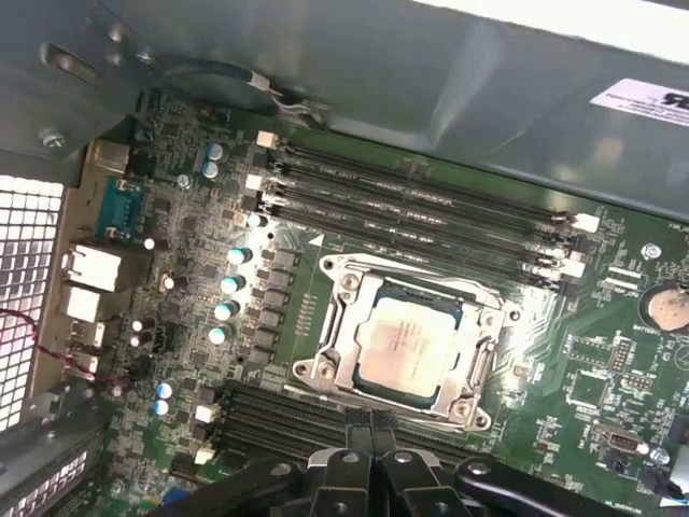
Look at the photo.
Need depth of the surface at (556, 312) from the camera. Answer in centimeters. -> 21 centimeters
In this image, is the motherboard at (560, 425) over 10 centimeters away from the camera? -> yes
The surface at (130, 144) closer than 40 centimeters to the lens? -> yes
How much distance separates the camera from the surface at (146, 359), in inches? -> 9 inches
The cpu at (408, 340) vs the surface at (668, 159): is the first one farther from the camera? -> yes
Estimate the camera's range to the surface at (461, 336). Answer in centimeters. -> 21 centimeters
